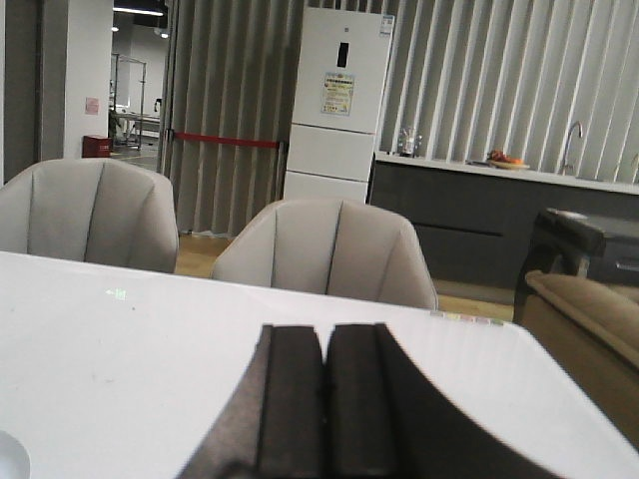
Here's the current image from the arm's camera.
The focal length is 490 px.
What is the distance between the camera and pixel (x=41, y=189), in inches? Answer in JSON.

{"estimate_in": 48.6}

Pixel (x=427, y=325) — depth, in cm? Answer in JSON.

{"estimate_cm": 86.7}

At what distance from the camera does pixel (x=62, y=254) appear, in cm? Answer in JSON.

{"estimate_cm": 124.4}

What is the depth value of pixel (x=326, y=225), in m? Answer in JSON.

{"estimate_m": 1.148}

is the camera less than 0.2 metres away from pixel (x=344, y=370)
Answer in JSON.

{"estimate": true}

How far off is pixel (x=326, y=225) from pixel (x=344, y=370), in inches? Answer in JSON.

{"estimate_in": 41.1}

